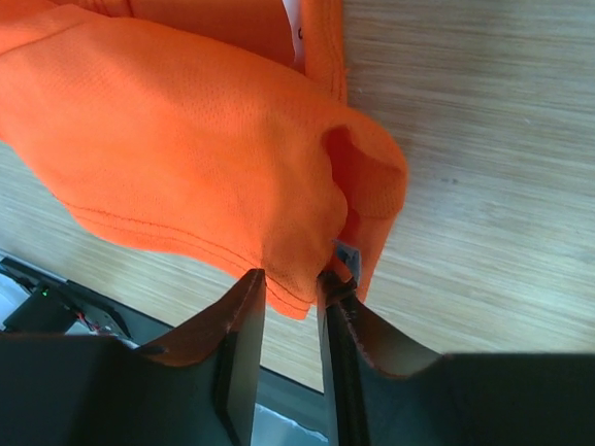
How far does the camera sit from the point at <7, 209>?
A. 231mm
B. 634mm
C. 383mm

C.

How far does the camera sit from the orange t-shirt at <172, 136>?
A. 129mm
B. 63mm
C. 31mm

A.

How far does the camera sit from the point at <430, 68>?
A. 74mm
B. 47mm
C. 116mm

C.

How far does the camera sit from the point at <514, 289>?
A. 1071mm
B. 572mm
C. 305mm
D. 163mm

D.

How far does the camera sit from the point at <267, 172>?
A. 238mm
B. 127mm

B.

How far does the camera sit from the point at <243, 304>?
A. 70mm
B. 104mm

B.

